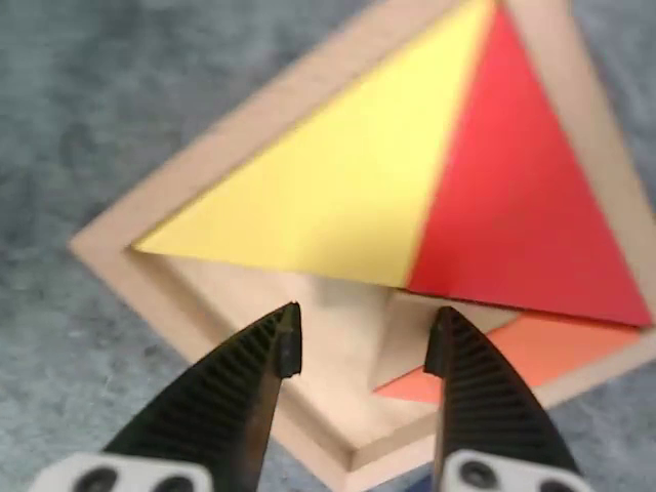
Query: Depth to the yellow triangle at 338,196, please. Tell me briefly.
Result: Depth: 11.0 cm.
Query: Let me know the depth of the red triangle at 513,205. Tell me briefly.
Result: Estimated at 11.0 cm.
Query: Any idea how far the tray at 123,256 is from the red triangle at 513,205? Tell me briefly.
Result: Straight line: 9.6 cm.
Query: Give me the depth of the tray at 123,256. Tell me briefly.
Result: About 11.7 cm from the camera.
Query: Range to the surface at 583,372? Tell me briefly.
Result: It's roughly 13.3 cm from the lens.
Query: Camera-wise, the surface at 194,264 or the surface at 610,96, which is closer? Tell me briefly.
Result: The surface at 610,96 is closer to the camera.
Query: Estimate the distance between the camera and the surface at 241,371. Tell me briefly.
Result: The depth is 9.8 cm.
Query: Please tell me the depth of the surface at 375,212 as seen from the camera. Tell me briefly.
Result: Estimated at 11.1 cm.
